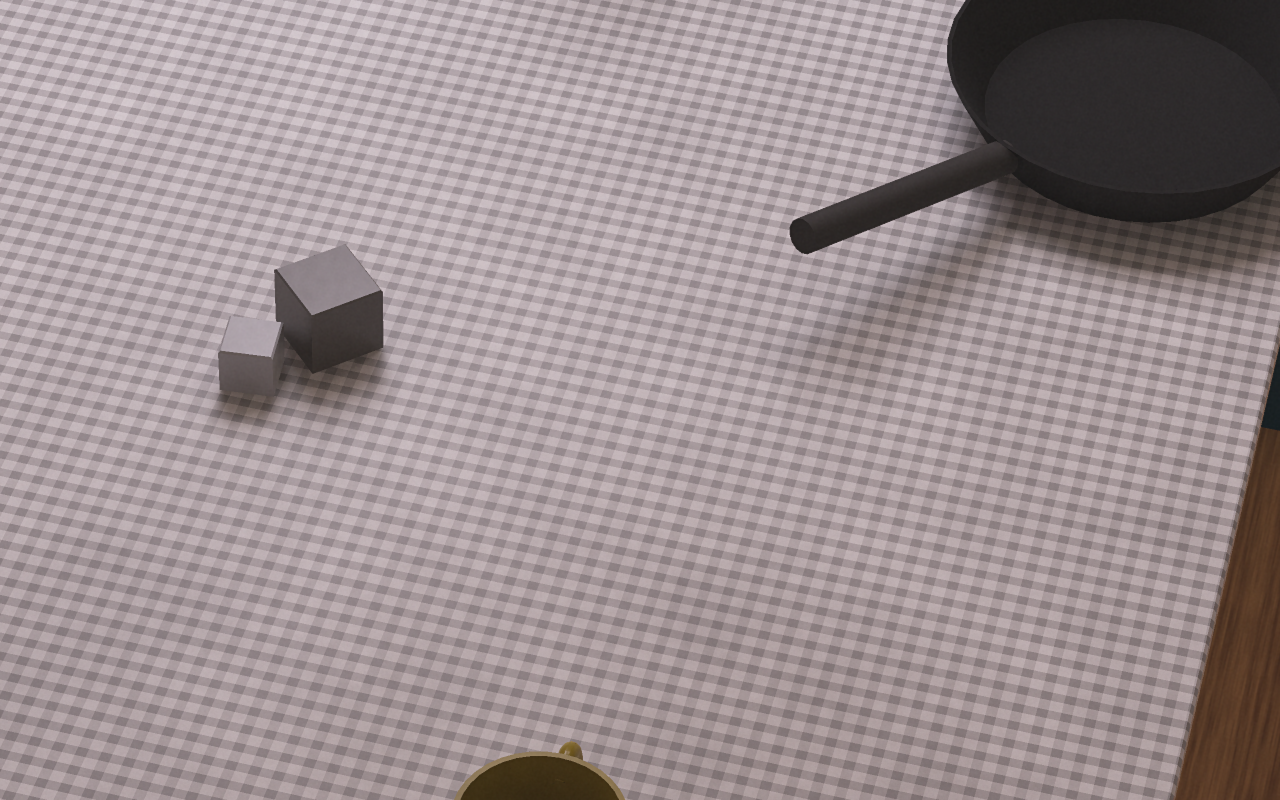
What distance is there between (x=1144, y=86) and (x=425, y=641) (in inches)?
25.47

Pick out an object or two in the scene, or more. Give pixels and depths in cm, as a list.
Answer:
- cube (329, 308): 257.3 cm

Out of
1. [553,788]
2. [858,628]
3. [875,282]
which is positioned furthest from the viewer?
[875,282]

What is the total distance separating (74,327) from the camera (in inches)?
103.22

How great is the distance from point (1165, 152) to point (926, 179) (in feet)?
0.617

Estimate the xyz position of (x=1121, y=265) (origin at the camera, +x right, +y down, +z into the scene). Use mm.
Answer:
(289, -81, 2690)

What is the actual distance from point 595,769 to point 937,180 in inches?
21.77

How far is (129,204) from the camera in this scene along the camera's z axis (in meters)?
2.700

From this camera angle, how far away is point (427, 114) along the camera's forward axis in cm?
276.8

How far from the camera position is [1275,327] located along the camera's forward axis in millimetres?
2656

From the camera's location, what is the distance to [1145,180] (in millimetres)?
2740

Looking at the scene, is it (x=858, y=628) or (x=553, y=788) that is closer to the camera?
(x=553, y=788)

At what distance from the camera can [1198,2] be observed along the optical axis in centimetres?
283.9

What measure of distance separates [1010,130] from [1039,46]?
85 millimetres

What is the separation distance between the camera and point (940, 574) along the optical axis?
2.502 meters

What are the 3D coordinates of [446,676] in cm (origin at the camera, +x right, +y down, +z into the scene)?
(-10.5, 15.0, 243.5)

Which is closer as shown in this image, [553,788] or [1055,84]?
[553,788]

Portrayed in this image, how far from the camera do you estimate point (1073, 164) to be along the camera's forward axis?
2748 millimetres
